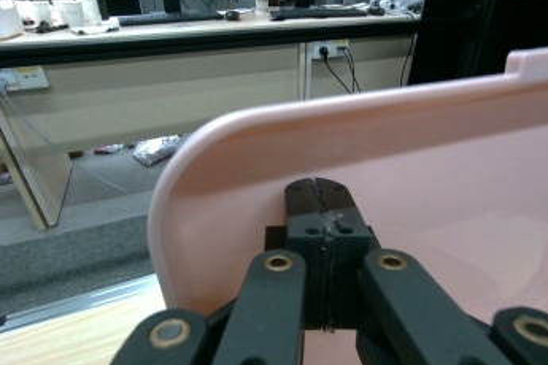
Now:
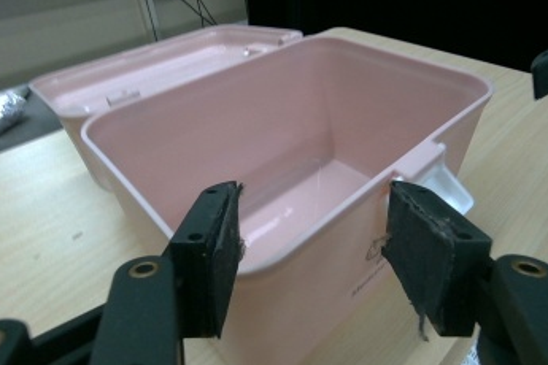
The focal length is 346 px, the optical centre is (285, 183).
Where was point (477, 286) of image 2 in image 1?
on the gripper
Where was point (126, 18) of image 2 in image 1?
[282, 89]
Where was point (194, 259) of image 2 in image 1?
on the gripper
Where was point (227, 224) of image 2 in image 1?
on the gripper
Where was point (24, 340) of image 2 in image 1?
on the gripper
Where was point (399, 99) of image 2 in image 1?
out of view
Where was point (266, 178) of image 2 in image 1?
out of view
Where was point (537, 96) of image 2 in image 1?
out of view
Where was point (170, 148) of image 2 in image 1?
out of view
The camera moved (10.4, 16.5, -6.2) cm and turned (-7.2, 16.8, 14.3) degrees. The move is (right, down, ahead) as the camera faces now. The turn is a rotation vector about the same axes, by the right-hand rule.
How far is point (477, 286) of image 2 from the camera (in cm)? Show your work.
Match in image 1: it moves with the camera, so can't triangulate
Estimated depth ≈ 6.9 cm
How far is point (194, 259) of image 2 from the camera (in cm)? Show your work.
Match in image 1: it moves with the camera, so can't triangulate
Estimated depth ≈ 7.0 cm
